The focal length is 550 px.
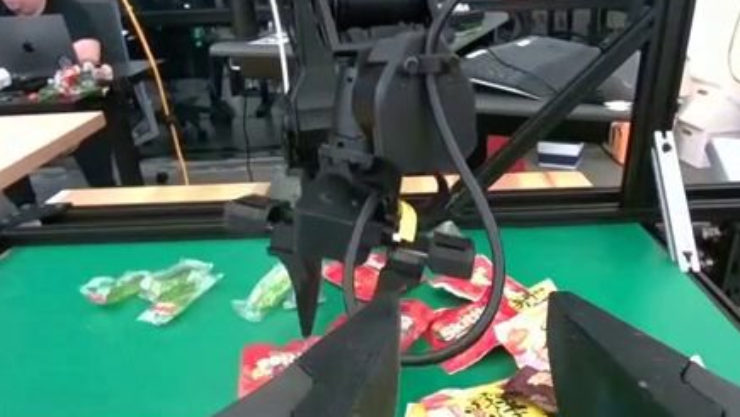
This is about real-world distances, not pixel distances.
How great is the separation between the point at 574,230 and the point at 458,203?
134 mm

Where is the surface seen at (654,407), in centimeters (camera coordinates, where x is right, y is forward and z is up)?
(3.3, 6.1, -2.3)

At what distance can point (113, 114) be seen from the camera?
204.5 cm

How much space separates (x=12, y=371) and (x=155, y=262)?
0.566 ft

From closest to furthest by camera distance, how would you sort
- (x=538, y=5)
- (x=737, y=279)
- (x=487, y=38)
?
(x=737, y=279), (x=487, y=38), (x=538, y=5)

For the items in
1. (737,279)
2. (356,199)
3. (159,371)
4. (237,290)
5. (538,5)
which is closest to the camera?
(356,199)

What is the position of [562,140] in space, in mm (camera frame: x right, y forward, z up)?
(314, 882, 111)

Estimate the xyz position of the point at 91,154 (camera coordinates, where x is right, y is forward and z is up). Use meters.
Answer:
(-1.109, 2.286, 0.215)

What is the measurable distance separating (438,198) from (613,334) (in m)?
0.548

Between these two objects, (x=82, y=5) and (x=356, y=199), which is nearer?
(x=356, y=199)

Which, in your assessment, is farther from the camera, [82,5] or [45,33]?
[82,5]

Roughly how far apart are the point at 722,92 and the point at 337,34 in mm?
3132

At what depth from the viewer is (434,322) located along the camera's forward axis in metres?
0.454

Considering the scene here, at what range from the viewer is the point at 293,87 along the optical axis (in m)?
0.577

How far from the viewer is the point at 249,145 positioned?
127.94 inches

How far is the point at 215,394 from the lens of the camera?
1.336ft

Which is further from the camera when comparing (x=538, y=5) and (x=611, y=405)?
(x=538, y=5)

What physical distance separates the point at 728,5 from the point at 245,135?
8.710ft

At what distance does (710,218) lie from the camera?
2.004 ft

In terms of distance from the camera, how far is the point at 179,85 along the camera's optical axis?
3360mm

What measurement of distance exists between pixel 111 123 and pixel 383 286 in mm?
1987

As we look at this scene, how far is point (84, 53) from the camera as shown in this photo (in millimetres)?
2342

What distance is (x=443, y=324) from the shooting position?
17.73 inches
